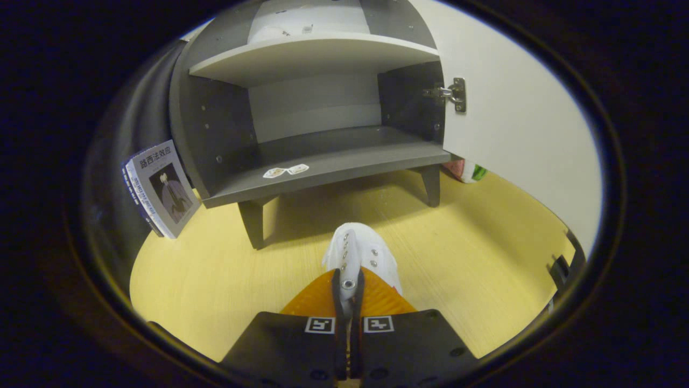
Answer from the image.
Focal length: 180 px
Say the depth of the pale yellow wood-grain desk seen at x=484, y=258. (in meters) It's roughly 0.196 m from the lens.
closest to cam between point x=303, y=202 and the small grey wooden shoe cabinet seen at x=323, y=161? The nearer one is the small grey wooden shoe cabinet seen at x=323, y=161.
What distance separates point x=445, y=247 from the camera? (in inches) It's roughly 9.0 in from the lens.
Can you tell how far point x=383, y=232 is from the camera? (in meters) It's 0.268 m away.
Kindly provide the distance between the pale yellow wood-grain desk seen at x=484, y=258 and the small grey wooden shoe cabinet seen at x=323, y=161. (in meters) Somewhere around 0.291 m.
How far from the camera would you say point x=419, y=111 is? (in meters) It's 0.273 m away.
